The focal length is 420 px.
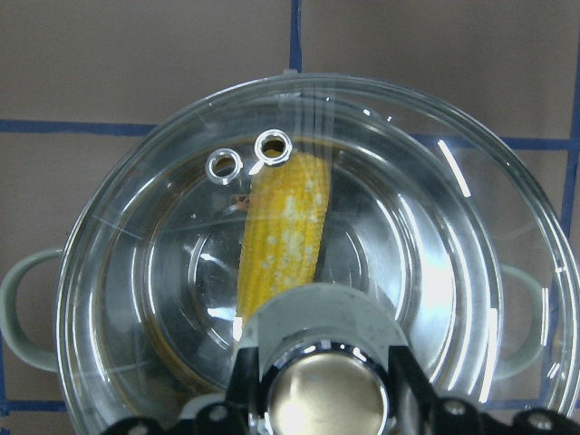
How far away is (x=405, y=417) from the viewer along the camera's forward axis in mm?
135

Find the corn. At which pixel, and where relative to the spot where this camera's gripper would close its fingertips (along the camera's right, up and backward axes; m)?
(285, 236), offset (-0.016, 0.046, -0.098)

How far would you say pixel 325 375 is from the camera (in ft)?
0.451

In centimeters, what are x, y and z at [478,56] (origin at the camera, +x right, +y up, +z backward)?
(15.3, 13.2, -34.5)

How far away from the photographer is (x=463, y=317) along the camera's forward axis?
24.5 centimetres

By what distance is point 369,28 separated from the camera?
0.338 m

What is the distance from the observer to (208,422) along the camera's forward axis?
0.349 feet

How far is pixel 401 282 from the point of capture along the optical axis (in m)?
0.278

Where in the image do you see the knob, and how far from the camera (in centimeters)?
[326, 398], 13.7 centimeters

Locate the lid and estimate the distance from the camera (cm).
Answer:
(445, 236), 24.2 cm

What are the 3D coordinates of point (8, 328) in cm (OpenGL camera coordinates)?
(-15.4, -6.0, -22.8)

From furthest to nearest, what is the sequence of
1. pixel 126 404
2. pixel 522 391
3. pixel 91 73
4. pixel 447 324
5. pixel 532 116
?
1. pixel 522 391
2. pixel 532 116
3. pixel 91 73
4. pixel 447 324
5. pixel 126 404

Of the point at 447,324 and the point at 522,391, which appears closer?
the point at 447,324

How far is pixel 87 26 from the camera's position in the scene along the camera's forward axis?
32.7 cm

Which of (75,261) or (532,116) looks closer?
(75,261)

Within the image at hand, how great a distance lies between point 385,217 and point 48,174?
0.267 meters

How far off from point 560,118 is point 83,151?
0.396 metres

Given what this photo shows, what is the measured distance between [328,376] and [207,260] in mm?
159

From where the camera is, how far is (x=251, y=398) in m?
0.130

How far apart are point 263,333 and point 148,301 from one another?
0.121 meters
